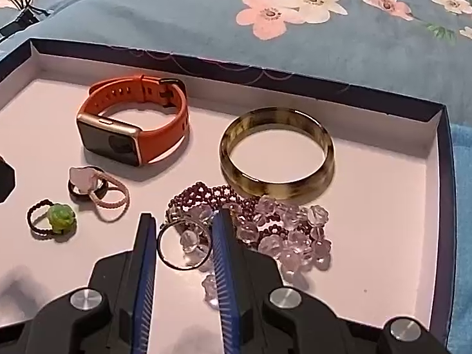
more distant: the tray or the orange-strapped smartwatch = The orange-strapped smartwatch.
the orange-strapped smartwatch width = 6.3cm.
